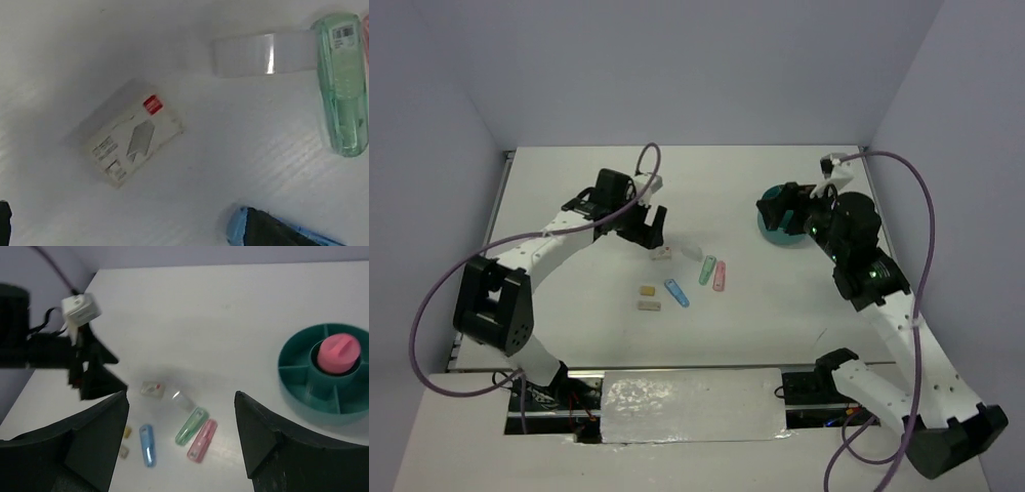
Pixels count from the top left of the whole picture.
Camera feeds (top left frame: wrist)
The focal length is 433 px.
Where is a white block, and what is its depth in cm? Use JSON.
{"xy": [126, 134], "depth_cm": 23.0}
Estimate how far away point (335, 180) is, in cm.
27.2
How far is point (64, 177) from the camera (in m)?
0.242
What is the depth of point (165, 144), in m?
0.236
